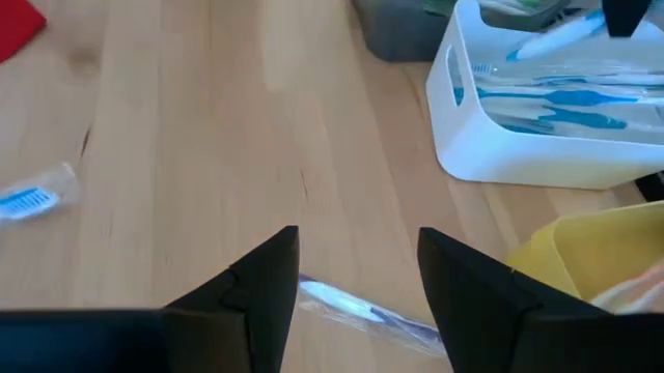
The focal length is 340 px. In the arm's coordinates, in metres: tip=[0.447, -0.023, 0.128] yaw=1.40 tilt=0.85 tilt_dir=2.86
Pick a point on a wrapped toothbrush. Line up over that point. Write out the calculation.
Wrapped toothbrush: at (357, 309)
Spot straight below the gripper: (322, 304)
Offset right in the image ≈ 0.024 m
Offset up in the image ≈ -0.003 m
Image right, in the arm's axes = (cos(yaw), sin(yaw)) = (cos(1.40), sin(1.40)) = (0.170, 0.985)
Image up, in the arm's axes = (-sin(yaw), cos(yaw)) = (-0.985, 0.170)
Move = offset right × image right + offset up × image up = 0.024 × (0.170, 0.985) + (-0.003) × (-0.985, 0.170) = (0.007, 0.023) m
Target = tip + move = (0.447, -0.023) + (0.007, 0.023) = (0.454, 0.000) m
Distance to move = √(0.007² + 0.023²) = 0.024 m
Lined up before the move (within 0.02 m)? 0.024 ≥ 0.02, so no
